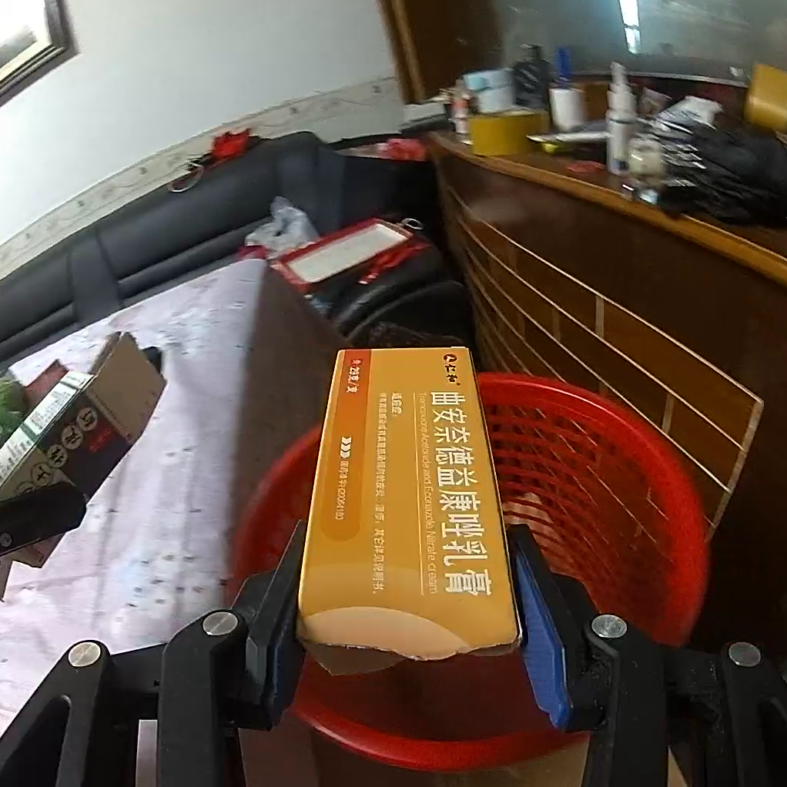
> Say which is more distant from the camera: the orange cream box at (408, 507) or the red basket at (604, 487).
The red basket.
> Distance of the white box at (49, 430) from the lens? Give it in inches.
~5.4 inches.
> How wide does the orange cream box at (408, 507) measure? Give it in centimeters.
~4.5 centimeters.
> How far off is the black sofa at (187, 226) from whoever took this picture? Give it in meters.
~1.301 meters.
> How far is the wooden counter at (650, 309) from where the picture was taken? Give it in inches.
~14.7 inches.
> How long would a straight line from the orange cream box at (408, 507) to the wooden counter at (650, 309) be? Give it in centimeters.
~35.9 centimeters.
